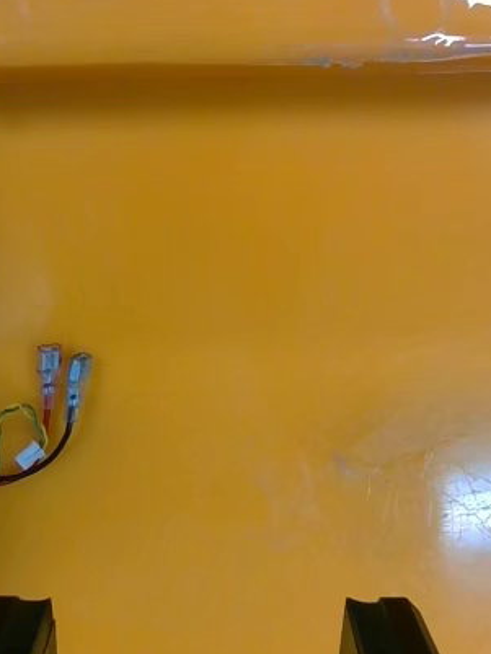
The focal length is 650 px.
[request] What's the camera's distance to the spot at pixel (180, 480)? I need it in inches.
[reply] ~9 in.
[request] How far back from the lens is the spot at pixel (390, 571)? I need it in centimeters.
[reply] ~24 cm.
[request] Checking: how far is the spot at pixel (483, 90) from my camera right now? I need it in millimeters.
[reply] ~174 mm.
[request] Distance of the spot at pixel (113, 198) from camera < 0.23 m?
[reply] Yes.
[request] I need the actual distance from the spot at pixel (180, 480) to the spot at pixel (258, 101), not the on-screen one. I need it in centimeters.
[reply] ~13 cm.
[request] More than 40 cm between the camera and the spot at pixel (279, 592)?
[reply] No.
